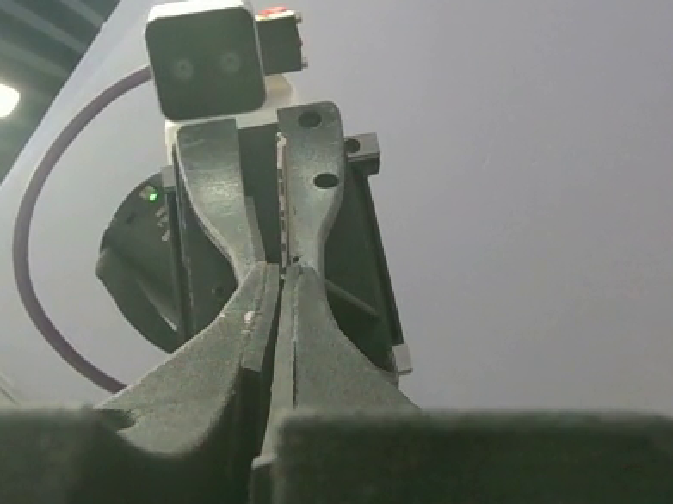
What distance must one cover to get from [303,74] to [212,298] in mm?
639

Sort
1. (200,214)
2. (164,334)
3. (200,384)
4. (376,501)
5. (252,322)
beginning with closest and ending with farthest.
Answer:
(376,501) < (200,384) < (252,322) < (200,214) < (164,334)

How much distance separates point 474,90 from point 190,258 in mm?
633

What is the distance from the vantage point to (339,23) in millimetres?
838

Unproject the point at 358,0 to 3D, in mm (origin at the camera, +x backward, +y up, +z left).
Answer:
(-834, 288, -25)

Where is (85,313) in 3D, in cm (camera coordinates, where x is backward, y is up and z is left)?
(-87.6, -7.2, 29.6)

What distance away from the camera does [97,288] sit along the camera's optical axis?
87.5 centimetres

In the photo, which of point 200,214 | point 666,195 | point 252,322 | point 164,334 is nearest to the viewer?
point 252,322

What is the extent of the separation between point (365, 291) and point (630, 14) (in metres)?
0.699

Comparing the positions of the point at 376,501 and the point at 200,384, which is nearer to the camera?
the point at 376,501

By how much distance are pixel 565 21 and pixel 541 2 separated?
3.4 centimetres

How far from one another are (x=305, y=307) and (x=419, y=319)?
2.441 ft

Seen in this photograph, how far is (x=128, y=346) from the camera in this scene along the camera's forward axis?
87.0 centimetres

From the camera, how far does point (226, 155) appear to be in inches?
9.79

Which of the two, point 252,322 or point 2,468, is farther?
point 252,322

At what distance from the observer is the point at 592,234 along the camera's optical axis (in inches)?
32.50

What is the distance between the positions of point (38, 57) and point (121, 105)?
2541 millimetres

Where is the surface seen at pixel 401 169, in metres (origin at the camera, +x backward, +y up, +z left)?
(-0.842, 0.094, -0.073)

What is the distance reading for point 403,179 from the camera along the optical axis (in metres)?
0.843

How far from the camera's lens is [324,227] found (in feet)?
0.689

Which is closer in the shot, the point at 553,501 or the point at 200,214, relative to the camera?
the point at 553,501

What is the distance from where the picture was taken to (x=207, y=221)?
22.6cm

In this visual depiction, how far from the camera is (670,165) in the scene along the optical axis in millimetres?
812
